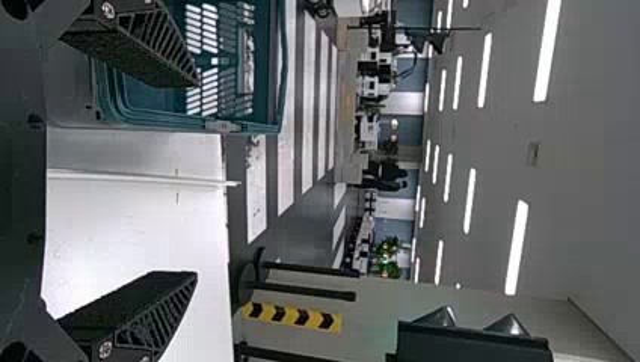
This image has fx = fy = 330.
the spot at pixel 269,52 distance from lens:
0.4 m.
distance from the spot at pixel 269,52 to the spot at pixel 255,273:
2.5 m.
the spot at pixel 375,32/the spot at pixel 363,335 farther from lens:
The spot at pixel 375,32.
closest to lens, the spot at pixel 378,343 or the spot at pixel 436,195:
The spot at pixel 378,343.
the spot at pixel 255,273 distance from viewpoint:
2.7 m.
